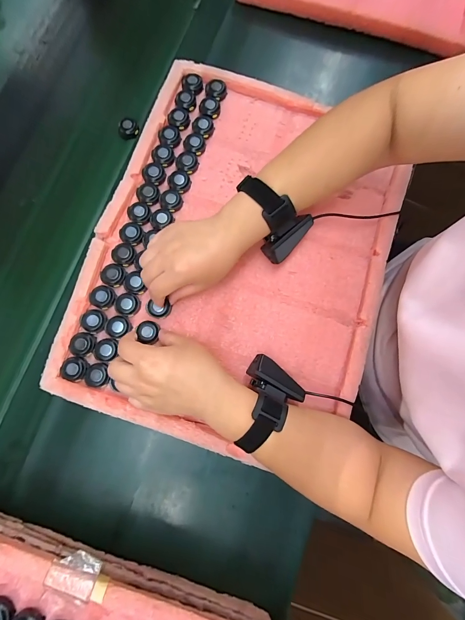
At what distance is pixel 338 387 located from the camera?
1.219 feet

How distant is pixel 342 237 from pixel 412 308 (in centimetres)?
13.9

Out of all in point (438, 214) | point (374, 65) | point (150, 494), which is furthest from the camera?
point (438, 214)

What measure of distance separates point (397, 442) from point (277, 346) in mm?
238

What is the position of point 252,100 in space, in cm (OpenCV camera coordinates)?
(3.1, -31.5, 44.3)

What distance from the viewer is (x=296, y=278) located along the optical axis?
39.8cm

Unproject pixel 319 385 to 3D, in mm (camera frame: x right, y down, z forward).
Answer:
(112, 96, 375)

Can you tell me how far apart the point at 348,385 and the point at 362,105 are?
0.31m

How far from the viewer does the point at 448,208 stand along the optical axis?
746mm

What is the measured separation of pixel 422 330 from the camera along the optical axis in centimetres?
30.3

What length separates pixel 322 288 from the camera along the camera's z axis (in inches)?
15.57

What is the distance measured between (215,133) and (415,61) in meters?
0.36

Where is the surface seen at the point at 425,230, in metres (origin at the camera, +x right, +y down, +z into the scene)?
(0.513, -0.211, 0.781)

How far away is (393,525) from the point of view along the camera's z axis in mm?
280

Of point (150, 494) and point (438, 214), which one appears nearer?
point (150, 494)

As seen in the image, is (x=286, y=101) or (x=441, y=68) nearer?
(x=441, y=68)

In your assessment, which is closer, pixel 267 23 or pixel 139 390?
pixel 139 390

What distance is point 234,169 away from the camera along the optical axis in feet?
1.39

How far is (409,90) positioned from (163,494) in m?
0.51

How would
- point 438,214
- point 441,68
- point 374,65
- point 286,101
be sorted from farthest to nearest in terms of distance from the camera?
point 438,214 → point 374,65 → point 286,101 → point 441,68

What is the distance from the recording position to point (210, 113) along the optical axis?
1.402 feet

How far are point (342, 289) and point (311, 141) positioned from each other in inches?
7.21

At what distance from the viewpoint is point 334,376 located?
374 millimetres
